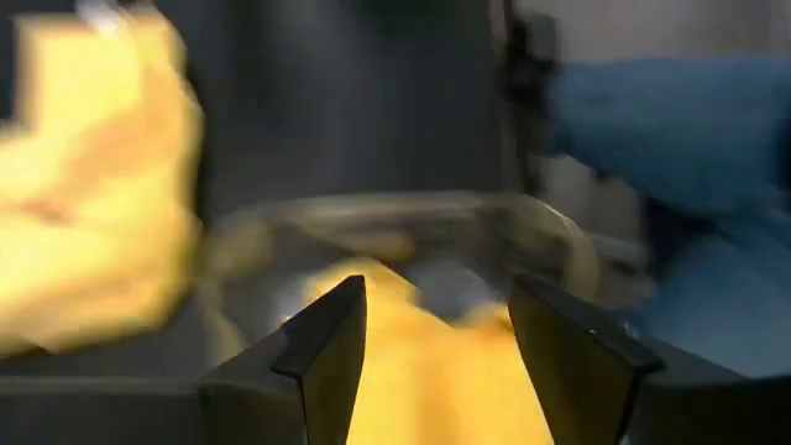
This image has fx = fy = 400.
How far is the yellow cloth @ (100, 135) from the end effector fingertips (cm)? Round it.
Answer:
about 25 cm
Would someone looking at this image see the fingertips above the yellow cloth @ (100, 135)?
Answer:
no
